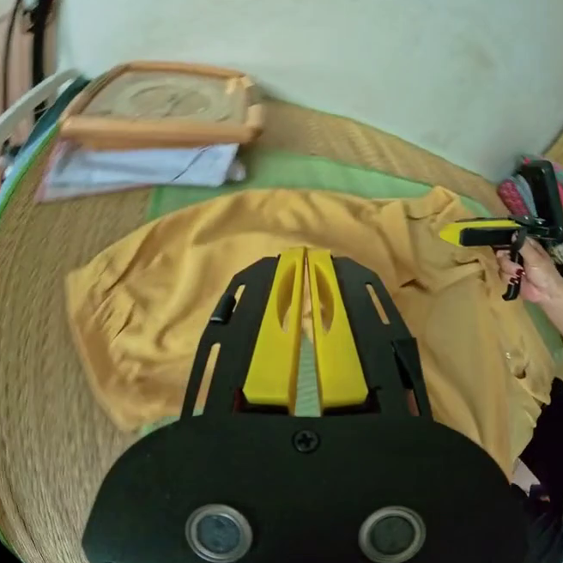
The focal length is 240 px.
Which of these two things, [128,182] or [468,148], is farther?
[468,148]

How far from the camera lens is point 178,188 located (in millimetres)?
465

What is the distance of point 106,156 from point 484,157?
207.7cm

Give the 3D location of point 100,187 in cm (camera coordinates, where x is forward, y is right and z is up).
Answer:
(39.6, -37.5, 17.9)

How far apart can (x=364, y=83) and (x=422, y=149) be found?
0.59 metres

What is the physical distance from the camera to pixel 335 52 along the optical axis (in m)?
0.65

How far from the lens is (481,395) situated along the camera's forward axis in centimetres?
43.1

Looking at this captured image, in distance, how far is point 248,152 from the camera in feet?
1.94

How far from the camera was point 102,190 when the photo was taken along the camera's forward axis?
1.307ft

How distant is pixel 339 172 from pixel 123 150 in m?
0.60

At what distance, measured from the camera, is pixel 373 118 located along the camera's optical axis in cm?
93.5

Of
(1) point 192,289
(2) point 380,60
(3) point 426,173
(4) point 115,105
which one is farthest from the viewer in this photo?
(3) point 426,173

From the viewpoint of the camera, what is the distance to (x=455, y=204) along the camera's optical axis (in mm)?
704

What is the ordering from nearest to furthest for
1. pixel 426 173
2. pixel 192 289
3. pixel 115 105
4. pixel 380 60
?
pixel 192 289 < pixel 115 105 < pixel 380 60 < pixel 426 173

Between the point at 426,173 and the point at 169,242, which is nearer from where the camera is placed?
the point at 169,242

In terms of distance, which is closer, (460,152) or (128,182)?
(128,182)

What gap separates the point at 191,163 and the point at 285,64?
2.065ft

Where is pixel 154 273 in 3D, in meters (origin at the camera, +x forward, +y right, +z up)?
(0.364, -0.204, 0.010)

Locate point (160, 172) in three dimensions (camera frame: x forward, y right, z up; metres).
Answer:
(0.443, -0.261, 0.222)

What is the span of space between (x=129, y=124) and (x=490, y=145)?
1.97 meters

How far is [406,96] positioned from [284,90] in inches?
23.02

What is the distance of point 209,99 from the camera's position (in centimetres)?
60.4

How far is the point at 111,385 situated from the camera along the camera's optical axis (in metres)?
0.28
